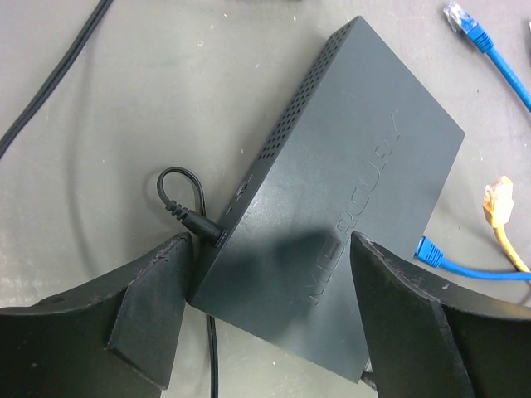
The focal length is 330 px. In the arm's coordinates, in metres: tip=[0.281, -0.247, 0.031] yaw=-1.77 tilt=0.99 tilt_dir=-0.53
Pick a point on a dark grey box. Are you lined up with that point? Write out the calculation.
Dark grey box: pixel (357, 157)
Spot straight below the gripper: (271, 241)
Gap right in the image ≈ 0.042 m
Gap up in the image ≈ 0.040 m
Image right, in the arm's axes = (cos(yaw), sin(yaw)) = (cos(-1.77), sin(-1.77)) = (-0.198, -0.980)
Image up, in the arm's axes = (-sin(yaw), cos(yaw)) = (0.980, -0.198)
Move = gap right × image right + gap up × image up = 0.042 × (-0.198, -0.980) + 0.040 × (0.980, -0.198) = (0.031, -0.049) m
Target = tip + move = (0.281, -0.247) + (0.031, -0.049) = (0.312, -0.296) m
Distance to move = √(0.031² + (-0.049)²) = 0.058 m
Lined up (within 0.02 m)? 0.058 ≥ 0.02, so no
